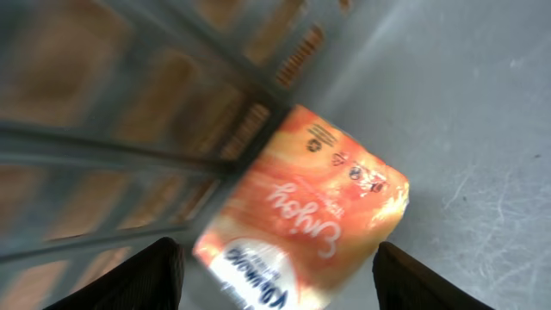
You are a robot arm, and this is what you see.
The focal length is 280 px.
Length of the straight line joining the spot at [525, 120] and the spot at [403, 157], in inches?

That's roughly 2 in.

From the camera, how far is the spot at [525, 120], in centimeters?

It's 11 cm away.

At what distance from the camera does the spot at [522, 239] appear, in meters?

The depth is 0.11 m.

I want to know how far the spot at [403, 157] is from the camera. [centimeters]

Estimated at 12 cm.

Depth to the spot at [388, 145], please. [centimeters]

The depth is 12 cm.

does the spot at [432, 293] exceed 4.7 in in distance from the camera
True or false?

false

